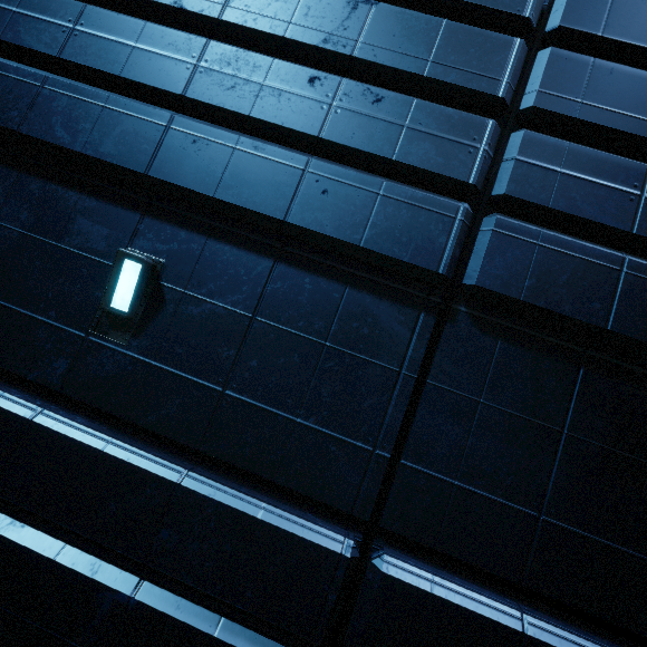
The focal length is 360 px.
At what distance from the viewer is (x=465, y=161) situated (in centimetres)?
329

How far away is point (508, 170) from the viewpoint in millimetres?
3267

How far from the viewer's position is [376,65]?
3513 mm

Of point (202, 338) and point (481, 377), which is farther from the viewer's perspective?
point (202, 338)

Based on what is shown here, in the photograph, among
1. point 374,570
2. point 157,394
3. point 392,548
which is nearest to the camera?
point 374,570

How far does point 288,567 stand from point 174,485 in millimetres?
1167

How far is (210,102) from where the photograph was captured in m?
3.60

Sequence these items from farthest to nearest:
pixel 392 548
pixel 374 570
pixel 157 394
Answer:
pixel 157 394 > pixel 392 548 > pixel 374 570

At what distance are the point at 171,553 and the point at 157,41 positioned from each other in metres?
4.96

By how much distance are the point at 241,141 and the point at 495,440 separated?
371 cm

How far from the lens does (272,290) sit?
3.52 metres

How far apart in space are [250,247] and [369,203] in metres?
1.25

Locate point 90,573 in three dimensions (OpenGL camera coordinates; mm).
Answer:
(-1944, -2097, -3138)

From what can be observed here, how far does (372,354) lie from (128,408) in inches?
93.3

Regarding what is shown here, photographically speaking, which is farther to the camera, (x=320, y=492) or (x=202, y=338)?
(x=202, y=338)

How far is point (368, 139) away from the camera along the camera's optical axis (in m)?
3.40

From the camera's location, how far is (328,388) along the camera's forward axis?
3.35 metres

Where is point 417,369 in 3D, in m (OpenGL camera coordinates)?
(0.88, -0.43, -3.30)

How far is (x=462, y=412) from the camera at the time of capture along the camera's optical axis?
322cm

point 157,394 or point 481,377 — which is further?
point 157,394

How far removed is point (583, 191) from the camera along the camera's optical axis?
315 cm

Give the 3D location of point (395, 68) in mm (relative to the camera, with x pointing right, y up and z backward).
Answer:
(727, 2561, -3479)

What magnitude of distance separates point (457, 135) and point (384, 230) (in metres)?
1.19
